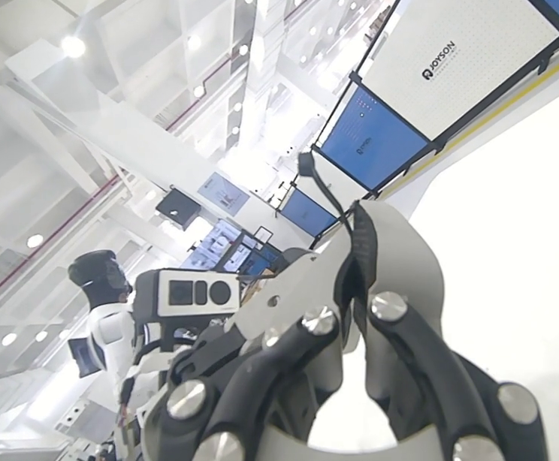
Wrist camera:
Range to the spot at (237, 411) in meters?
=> ~0.07 m
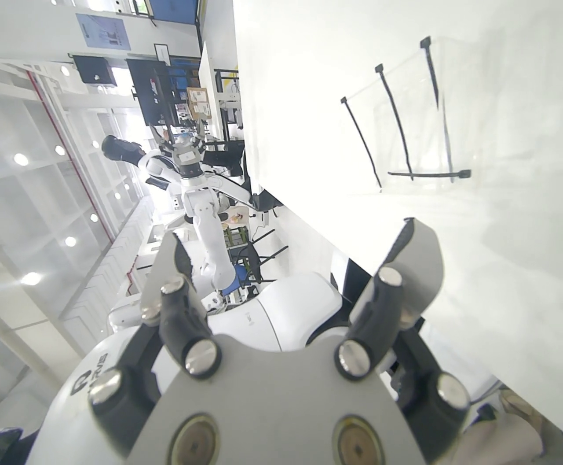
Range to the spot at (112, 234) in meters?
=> ~5.51 m
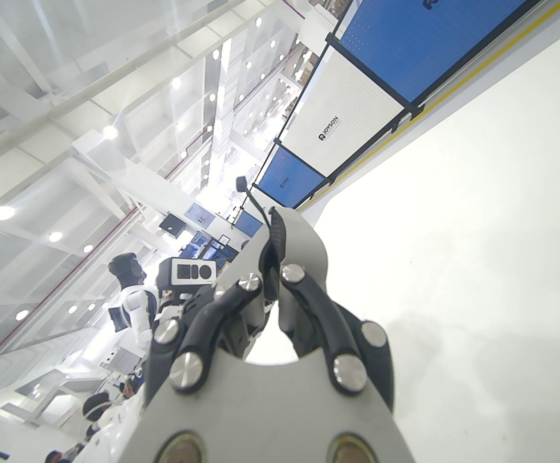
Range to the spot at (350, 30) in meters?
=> ~1.69 m
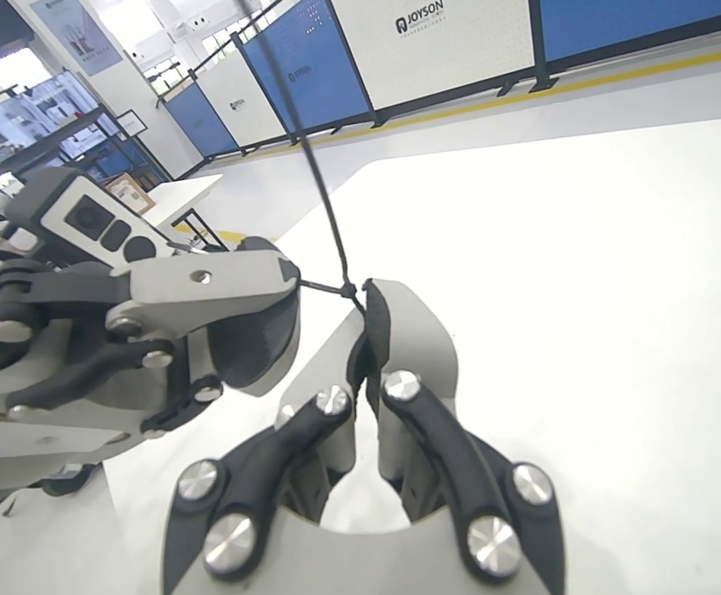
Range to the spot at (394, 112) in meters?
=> ~2.62 m
